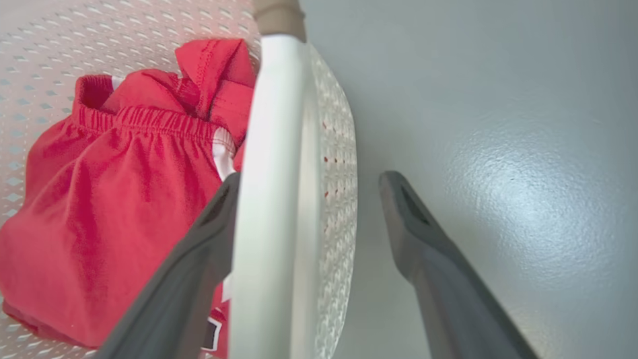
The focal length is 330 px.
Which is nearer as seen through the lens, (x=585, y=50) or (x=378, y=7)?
(x=585, y=50)

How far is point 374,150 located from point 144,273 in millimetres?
138

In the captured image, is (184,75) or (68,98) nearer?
(184,75)

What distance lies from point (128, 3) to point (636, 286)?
0.931 ft

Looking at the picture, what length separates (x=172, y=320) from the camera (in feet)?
0.213

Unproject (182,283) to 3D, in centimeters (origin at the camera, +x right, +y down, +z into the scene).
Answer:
(-2.9, 2.2, 7.1)

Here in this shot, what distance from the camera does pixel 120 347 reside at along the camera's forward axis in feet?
0.191

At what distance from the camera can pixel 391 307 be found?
0.649 feet

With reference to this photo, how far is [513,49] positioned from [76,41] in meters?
0.254

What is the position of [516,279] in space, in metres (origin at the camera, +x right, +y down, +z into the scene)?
(0.101, 0.051, 0.174)

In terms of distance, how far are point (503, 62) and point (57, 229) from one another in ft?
0.799

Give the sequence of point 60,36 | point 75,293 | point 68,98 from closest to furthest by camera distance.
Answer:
point 75,293 → point 60,36 → point 68,98

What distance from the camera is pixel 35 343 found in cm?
20.3

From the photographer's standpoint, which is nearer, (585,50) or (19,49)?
(585,50)

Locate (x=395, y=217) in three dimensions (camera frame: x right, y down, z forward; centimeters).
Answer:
(2.1, 1.0, 9.1)

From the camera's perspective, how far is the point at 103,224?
15.8 cm

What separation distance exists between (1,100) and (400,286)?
0.954 ft

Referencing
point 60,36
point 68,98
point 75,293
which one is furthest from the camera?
point 68,98

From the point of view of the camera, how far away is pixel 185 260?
7.6 centimetres

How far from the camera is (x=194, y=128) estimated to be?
0.554ft

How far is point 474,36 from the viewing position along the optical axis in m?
0.178

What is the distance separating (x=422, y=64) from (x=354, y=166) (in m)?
0.071

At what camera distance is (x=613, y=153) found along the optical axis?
157 millimetres
